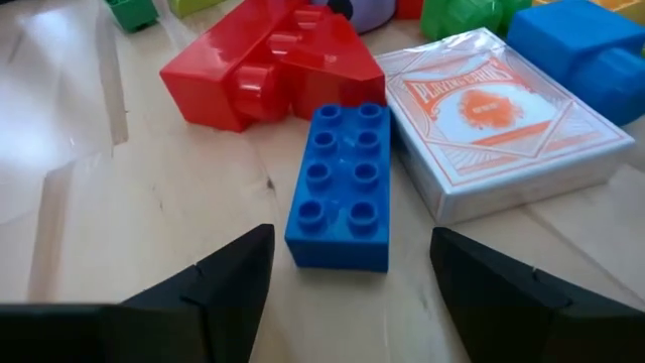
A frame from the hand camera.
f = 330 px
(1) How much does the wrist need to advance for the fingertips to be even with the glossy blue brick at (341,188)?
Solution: Projected onto the approach axis, the distance from the fingertips to the glossy blue brick at (341,188) comes to 0.7 cm.
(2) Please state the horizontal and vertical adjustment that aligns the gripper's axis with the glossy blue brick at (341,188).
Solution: The sideways and vertical offset from the gripper's axis to the glossy blue brick at (341,188) is 0.4 cm left and 1.5 cm up.
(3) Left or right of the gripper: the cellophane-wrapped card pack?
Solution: To reach the cellophane-wrapped card pack, the hand has to go right.
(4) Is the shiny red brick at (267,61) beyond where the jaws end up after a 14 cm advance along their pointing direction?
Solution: no
